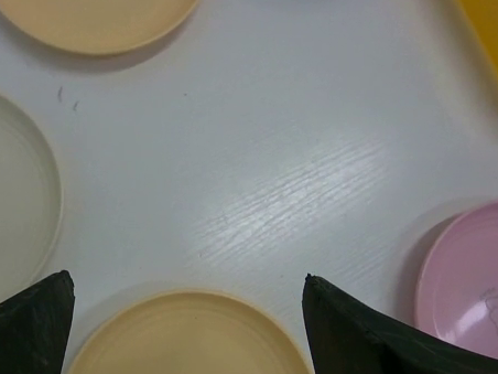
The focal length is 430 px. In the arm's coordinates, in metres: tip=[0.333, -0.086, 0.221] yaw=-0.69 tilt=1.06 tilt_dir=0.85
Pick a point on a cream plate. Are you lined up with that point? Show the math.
Cream plate: pixel (82, 10)
Where the gripper would land if lowered straight down: (184, 303)
Gap right in the picture: about -0.092 m
Gap up in the picture: about 0.252 m
Picture right, in the arm's axes = (cos(yaw), sin(yaw)) = (cos(-0.69), sin(-0.69)) = (0.771, -0.637)
Picture up, in the arm's axes = (-sin(yaw), cos(yaw)) = (0.637, 0.771)
Move = gap right * picture right + gap up * picture up = -0.092 * (0.771, -0.637) + 0.252 * (0.637, 0.771) = (0.090, 0.253) m
Target = tip + move = (0.333, -0.086) + (0.090, 0.253) = (0.423, 0.167) m
Distance to move = sqrt(0.090^2 + 0.253^2) = 0.269 m
Lined up (within 0.02 m)? 0.269 >= 0.02, so no
